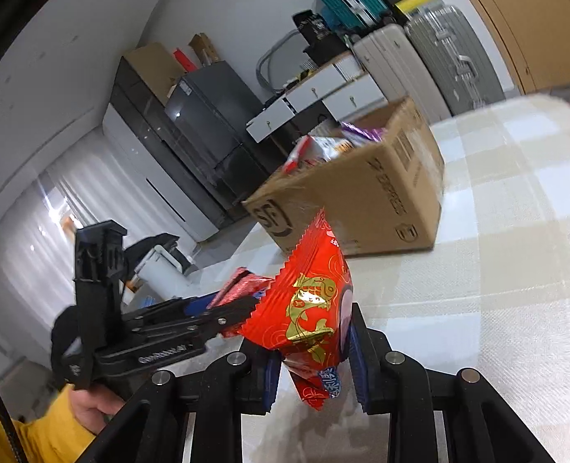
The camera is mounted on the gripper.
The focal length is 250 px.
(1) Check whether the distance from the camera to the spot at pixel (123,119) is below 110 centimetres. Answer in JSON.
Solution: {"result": false}
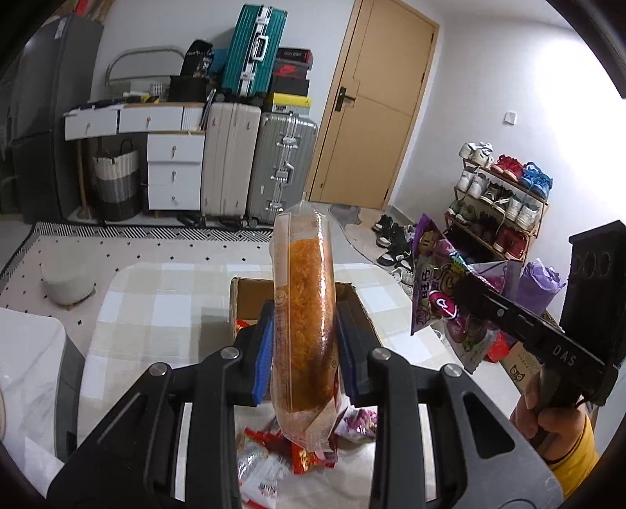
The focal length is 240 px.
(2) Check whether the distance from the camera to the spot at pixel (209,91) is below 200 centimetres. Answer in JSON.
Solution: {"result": true}
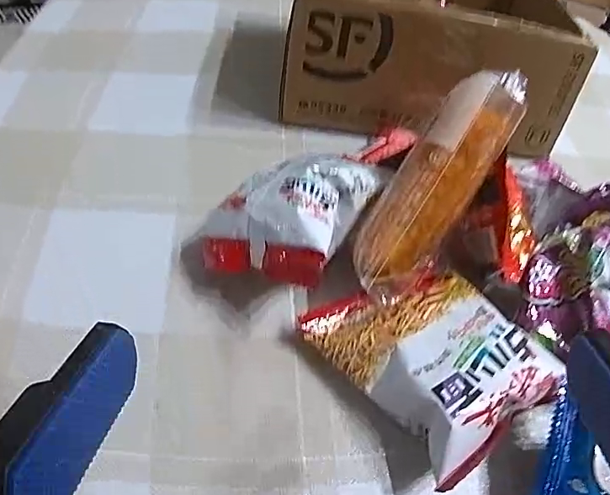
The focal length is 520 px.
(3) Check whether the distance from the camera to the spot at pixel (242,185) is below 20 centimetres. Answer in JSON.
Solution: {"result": false}
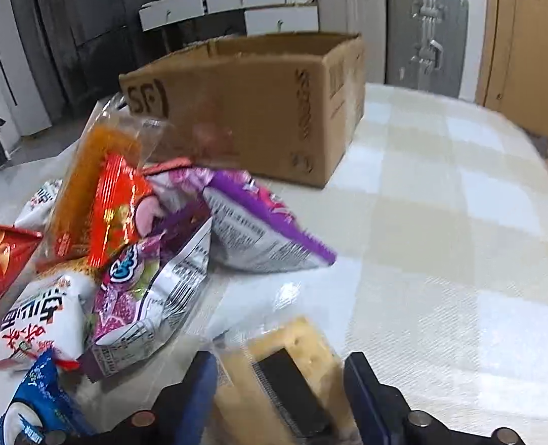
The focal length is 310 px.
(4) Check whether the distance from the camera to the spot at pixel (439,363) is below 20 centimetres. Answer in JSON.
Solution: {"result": true}
